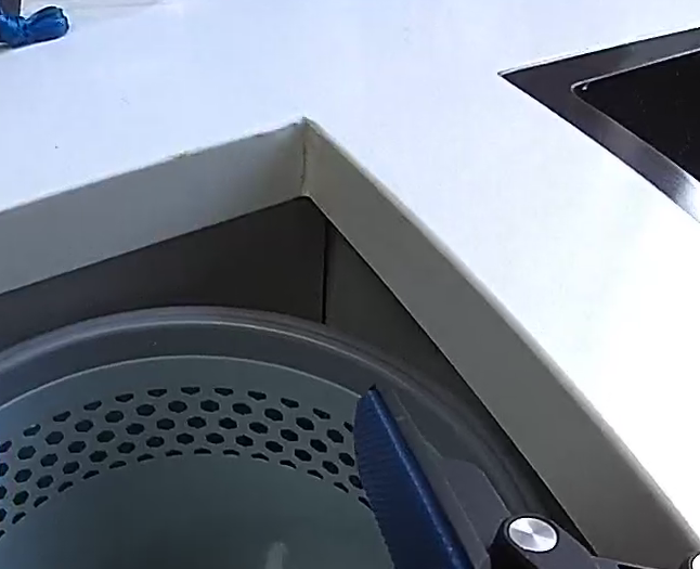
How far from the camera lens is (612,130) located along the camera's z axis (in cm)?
25.5

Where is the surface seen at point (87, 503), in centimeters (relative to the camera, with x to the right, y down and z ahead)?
(-12.7, 11.3, 30.4)

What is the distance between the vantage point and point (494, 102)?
0.869ft

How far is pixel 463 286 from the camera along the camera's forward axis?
7.72 inches

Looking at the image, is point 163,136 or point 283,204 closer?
point 163,136

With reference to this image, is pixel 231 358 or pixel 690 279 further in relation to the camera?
pixel 231 358

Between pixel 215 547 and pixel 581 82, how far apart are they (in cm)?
30.8

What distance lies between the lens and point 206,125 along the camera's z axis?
0.244 meters

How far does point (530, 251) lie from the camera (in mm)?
199

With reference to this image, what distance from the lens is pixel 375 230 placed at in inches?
9.20

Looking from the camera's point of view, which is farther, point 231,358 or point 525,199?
point 231,358

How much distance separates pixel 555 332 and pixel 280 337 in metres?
0.117

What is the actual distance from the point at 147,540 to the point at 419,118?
0.261 m

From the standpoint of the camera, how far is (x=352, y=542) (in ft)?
1.037

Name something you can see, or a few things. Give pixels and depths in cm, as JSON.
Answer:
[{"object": "perforated pale blue bin", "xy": [168, 335], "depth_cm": 26.0}]

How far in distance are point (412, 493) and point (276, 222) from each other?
0.197m

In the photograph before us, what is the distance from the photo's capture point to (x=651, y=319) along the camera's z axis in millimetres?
182

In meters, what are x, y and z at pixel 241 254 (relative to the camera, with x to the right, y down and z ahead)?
(-0.046, -0.013, 0.281)
